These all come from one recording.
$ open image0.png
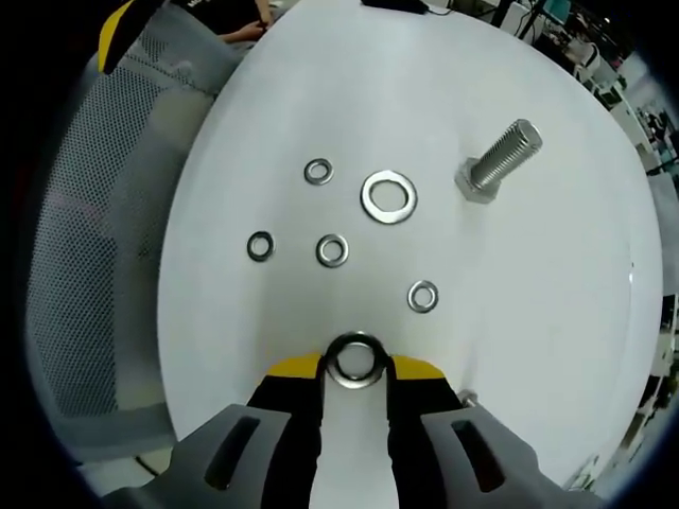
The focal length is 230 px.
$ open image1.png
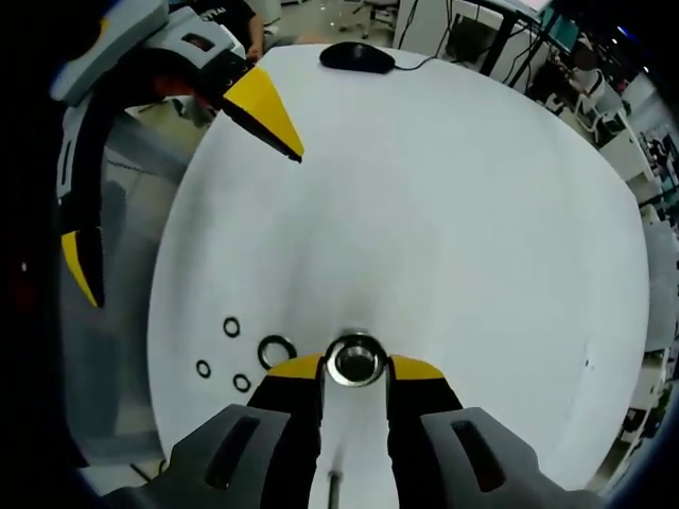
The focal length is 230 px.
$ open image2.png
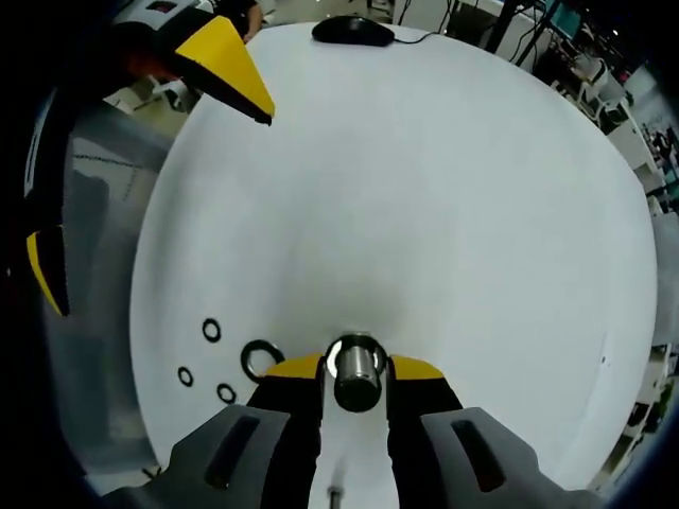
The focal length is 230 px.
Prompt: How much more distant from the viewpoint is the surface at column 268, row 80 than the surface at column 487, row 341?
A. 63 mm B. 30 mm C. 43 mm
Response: C

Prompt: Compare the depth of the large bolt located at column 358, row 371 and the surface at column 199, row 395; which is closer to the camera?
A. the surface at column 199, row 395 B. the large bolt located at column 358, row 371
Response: B

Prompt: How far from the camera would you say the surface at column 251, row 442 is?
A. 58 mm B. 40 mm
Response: B

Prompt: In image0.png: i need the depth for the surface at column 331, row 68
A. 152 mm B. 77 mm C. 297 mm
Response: A

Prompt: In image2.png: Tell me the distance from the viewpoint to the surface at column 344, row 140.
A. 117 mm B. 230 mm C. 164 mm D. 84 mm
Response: C

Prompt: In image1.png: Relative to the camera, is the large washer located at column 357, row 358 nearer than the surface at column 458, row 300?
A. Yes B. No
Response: A

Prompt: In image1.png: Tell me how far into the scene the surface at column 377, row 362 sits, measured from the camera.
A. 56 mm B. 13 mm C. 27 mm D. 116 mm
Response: D

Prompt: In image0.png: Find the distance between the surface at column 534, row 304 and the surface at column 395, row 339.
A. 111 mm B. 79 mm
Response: A

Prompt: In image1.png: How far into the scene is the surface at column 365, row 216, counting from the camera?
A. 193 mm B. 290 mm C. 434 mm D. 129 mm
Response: A

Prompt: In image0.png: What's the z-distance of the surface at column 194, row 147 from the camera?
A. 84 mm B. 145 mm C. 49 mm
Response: B

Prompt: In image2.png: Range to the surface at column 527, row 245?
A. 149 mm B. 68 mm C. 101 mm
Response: A

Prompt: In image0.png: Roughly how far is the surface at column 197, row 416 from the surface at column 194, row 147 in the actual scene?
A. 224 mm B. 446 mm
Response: A

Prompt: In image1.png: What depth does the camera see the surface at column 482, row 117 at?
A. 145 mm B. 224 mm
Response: B

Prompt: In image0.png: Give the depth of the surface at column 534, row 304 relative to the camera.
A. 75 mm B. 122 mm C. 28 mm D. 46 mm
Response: B

